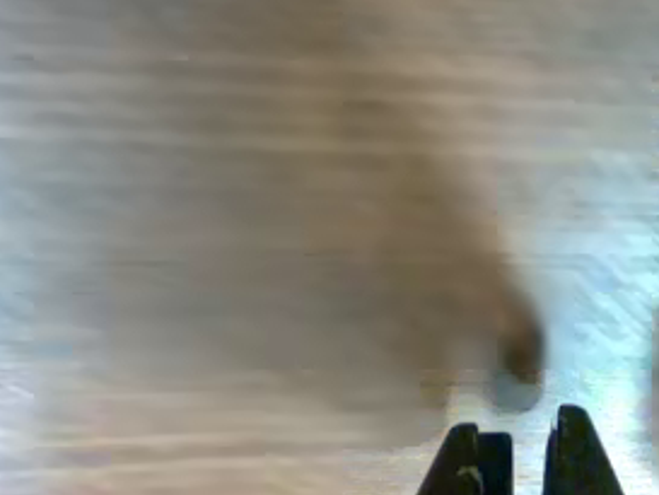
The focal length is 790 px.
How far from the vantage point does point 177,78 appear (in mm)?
78

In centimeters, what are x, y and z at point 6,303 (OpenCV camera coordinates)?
(-3.3, 0.6, 9.3)

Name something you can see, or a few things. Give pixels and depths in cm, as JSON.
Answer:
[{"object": "table", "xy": [208, 114], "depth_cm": 8.0}]

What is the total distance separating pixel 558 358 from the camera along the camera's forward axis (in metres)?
0.10

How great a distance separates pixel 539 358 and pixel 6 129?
0.06m

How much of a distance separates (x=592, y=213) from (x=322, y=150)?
31mm

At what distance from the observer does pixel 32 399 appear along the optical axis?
0.330ft

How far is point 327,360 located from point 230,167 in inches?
1.09

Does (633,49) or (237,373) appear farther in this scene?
(237,373)

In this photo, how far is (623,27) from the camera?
73 mm

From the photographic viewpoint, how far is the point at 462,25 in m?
0.07

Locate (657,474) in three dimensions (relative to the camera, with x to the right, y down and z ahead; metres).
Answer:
(0.047, 0.033, 0.109)

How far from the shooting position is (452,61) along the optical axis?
0.249ft

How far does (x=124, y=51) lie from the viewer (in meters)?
0.08

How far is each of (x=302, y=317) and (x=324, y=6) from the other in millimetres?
37

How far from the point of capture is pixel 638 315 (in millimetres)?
93
